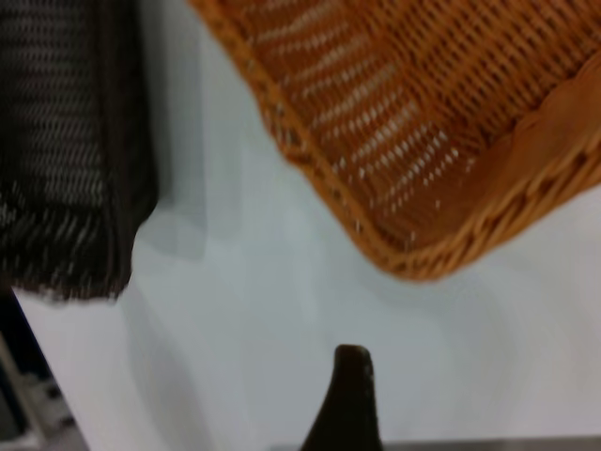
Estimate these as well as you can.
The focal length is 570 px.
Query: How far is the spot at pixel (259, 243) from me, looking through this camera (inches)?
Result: about 18.6 inches
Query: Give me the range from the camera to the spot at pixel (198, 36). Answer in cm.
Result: about 43.8 centimeters
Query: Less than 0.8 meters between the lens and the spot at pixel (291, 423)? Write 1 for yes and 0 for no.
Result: 1
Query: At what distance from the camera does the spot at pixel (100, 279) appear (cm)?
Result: about 44.3 centimeters
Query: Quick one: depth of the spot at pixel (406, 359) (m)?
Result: about 0.406 meters
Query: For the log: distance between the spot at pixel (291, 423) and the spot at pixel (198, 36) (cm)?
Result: about 34.1 centimeters
